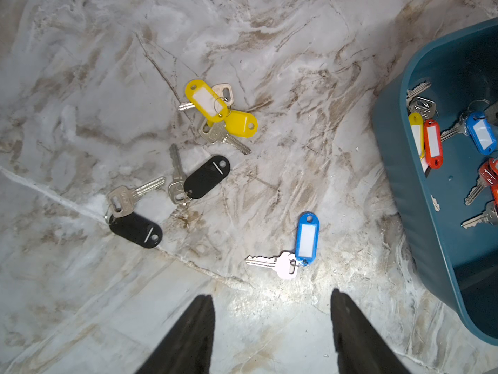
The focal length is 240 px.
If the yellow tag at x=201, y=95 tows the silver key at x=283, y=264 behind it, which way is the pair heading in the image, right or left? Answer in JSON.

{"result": "left"}

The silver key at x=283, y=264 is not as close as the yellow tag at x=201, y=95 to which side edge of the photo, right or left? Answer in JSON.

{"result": "left"}

